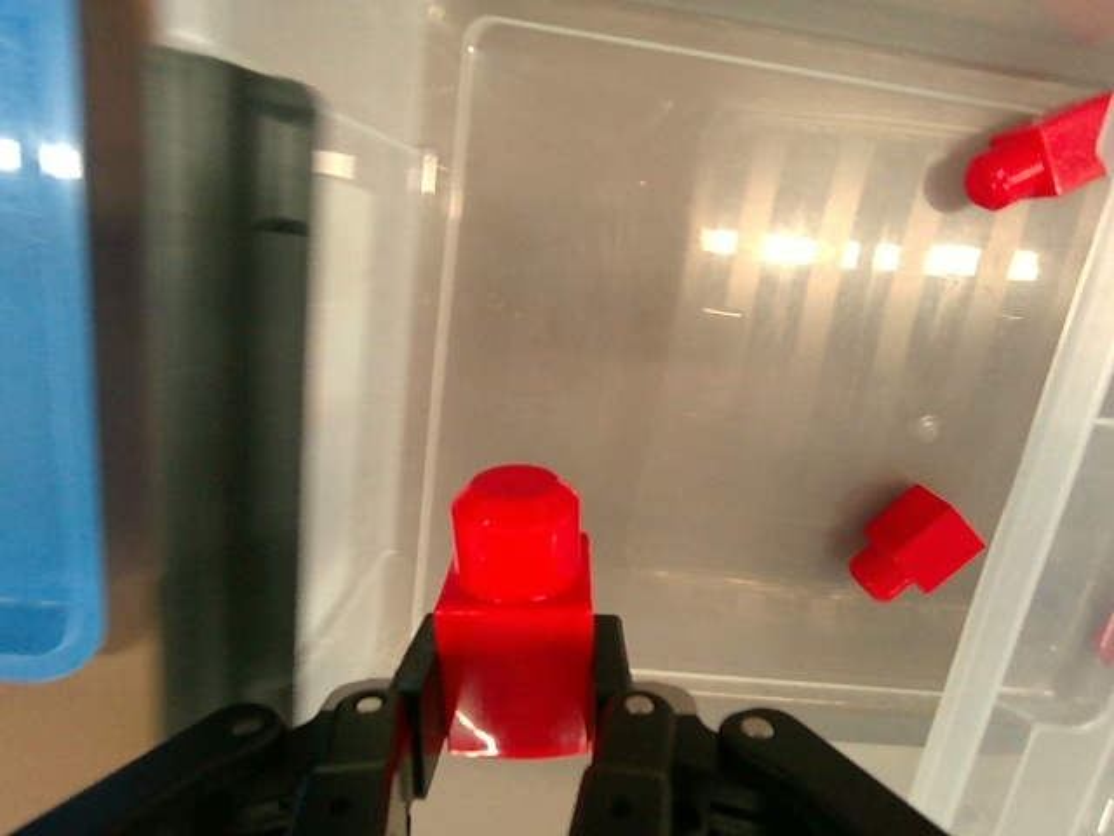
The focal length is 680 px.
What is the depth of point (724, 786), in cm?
10.5
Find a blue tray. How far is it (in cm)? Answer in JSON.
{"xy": [53, 556], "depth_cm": 33.1}
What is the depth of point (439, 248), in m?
0.306
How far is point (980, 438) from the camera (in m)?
0.343
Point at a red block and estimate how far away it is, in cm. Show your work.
Pixel: (512, 617)
Edge pixels: (514, 465), (514, 756)
Apparent span = 756 - 465 = 291 px
Actual span ~ 5.8 cm
Depth = focal length * actual span / apparent span = 680 * 5.8 / 291 = 13.6 cm
